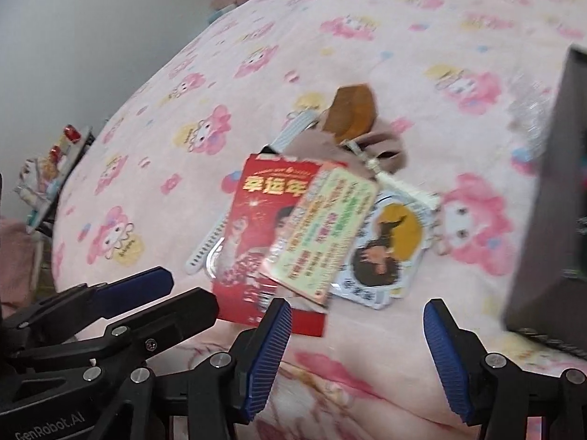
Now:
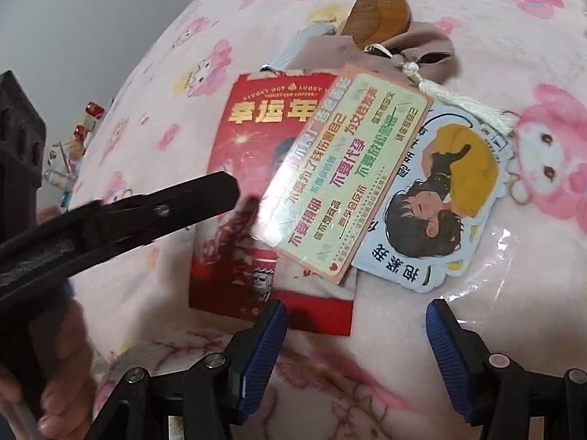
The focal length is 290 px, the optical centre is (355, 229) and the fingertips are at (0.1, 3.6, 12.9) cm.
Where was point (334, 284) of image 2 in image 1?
[317, 303]
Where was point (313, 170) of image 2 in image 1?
[304, 232]
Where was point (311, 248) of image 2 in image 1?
[303, 281]
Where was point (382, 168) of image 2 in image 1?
[349, 232]
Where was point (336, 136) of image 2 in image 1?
[319, 210]
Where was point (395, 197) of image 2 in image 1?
[357, 249]
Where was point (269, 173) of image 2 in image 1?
[274, 229]
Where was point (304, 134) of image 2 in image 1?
[298, 208]
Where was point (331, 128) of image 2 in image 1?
[315, 205]
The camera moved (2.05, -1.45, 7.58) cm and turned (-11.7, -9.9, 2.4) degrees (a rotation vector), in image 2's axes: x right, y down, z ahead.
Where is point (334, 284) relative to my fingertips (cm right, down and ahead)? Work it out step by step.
In image 1: (317, 303)
Lens distortion: small
Corrected for the turn = (317, 303) rotated by (11.7, 9.9, -2.4) degrees = (370, 242)
Disparity in y = 242 - 284 = -42 px
Pixels from centre = 242 - 229 = 13 px
Depth = (focal length × move down - pixels from centre × move ahead) / disparity = (290 × (-1.45) - 13 × 7.58) / (-42) = (-420.5 - 98.54) / (-42) = -519.04 / (-42) = 12.4 cm
Right of the camera = (x - centre x) × depth / focal length = (334 - 355) × 12.4 / 290 = -0.9 cm
Down from the camera = (y - centre y) × depth / focal length = (284 - 229) × 12.4 / 290 = 2.4 cm
From the fingertips = (right, down, depth) - fingertips = (-0.9, 2.4, 12.4) - (0.1, 3.6, 12.9) = (-1.0, -1.2, -0.5) cm
Would the fingertips close on that exact spot? maybe
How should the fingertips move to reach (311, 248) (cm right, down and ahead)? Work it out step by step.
In image 1: (303, 281)
Lens distortion: small
Corrected for the turn = (303, 281) rotated by (11.7, 9.9, -2.4) degrees = (355, 222)
Disparity in x = 355 - 311 = 44 px
Pixels from centre = 355 - 355 = 0 px
Depth = (focal length × move right - pixels from centre × move ahead) / disparity = (290 × 2.05 - 0 × 7.58) / 44 = (594.5 - 0) / 44 = 594.5 / 44 = 13.5 cm
Right of the camera = (x - centre x) × depth / focal length = (311 - 355) × 13.5 / 290 = -2.0 cm
Down from the camera = (y - centre y) × depth / focal length = (248 - 229) × 13.5 / 290 = 0.9 cm
From the fingertips = (right, down, depth) - fingertips = (-2.0, 0.9, 13.5) - (0.1, 3.6, 12.9) = (-2.1, -2.7, 0.6) cm
Would the fingertips close on that exact spot? no
